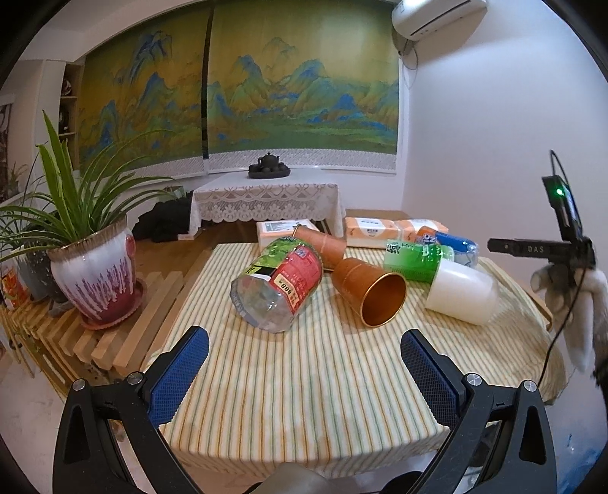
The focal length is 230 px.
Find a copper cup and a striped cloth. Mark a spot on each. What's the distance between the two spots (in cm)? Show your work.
Copper cup: pixel (360, 278), depth ≈ 26.9 cm
Striped cloth: pixel (326, 395), depth ≈ 19.2 cm
Offset in the image plane ≈ 11.4 cm
Depth offset = 26.9 − 19.2 = 7.7 cm
Distance = √(offset in the image plane² + depth offset²) = √(11.4² + 7.7²) = 13.8 cm
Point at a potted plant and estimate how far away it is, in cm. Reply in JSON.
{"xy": [104, 282], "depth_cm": 23.0}
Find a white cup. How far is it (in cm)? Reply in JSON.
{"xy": [465, 294], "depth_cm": 24.3}
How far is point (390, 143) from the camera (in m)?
1.600
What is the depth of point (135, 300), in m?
0.314
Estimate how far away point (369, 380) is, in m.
0.206
